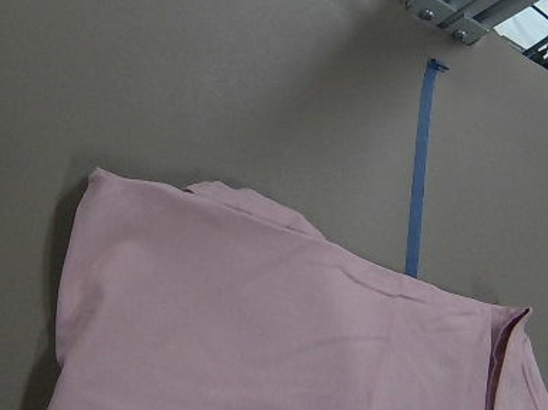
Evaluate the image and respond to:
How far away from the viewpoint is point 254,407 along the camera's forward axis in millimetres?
335

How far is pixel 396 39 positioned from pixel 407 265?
0.162m

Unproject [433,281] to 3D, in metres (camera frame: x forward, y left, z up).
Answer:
(0.424, -0.099, -0.047)

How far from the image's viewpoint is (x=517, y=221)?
1.586ft

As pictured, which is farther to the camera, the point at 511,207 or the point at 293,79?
the point at 511,207

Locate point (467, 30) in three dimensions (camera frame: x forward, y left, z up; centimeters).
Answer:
(48.2, -14.0, 12.7)

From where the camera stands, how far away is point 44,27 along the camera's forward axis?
1.070 ft

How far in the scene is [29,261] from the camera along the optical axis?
0.965 feet

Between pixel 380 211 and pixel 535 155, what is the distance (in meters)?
0.172

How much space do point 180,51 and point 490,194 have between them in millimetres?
245

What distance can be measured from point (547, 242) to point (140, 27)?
1.078ft

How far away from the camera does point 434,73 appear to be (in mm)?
477

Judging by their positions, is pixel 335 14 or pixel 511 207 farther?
pixel 511 207

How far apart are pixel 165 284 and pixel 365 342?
0.125 metres

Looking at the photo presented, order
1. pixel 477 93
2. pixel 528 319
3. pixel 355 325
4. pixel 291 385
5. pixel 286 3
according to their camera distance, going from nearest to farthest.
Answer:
1. pixel 291 385
2. pixel 355 325
3. pixel 286 3
4. pixel 528 319
5. pixel 477 93

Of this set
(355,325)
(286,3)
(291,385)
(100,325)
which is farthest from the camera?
(286,3)

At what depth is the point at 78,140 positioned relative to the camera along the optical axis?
0.321m

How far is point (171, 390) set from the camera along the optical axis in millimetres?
312

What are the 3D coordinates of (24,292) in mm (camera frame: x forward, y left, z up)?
(289, 110, -39)

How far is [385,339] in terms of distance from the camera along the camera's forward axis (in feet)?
1.282

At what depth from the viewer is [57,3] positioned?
33.4 cm

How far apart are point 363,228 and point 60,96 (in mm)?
193

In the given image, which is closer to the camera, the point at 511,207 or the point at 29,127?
the point at 29,127
